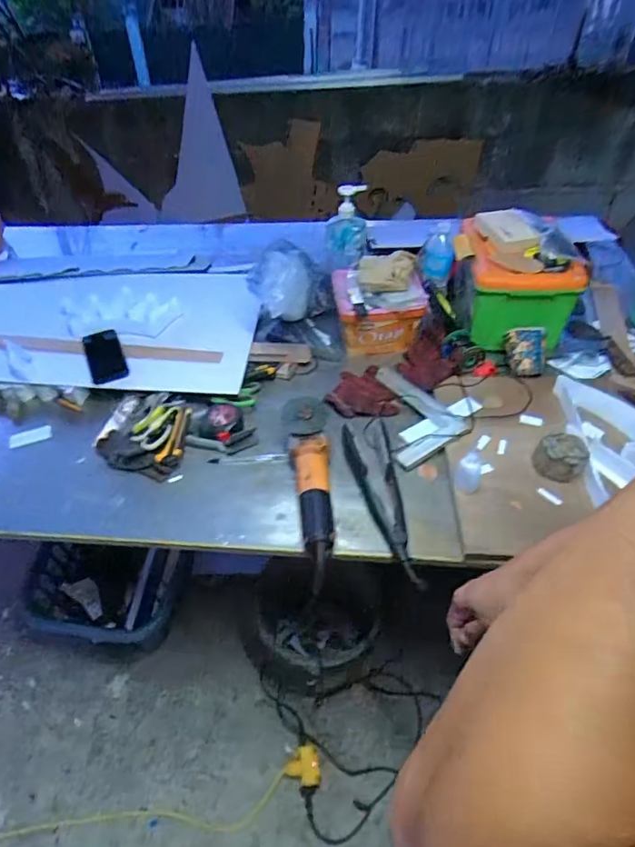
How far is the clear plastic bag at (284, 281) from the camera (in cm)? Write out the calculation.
Opposite edges: (281, 241), (282, 321)
True size parallel to the image plane ≈ 16.1 cm
Size in pixels = √((282 - 281)² + (321 - 241)²) = 80 px
Focal length ≈ 510 px
Depth = focal length × true size / size in pixels = 510 × 16.1 / 80 = 102.6 cm
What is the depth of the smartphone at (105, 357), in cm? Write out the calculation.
Opposite edges: (98, 331), (112, 381)
True size parallel to the image plane ≈ 11.4 cm
Size in pixels = √((112 - 98)² + (381 - 331)²) = 52 px
Depth = focal length × true size / size in pixels = 510 × 11.4 / 52 = 111.8 cm
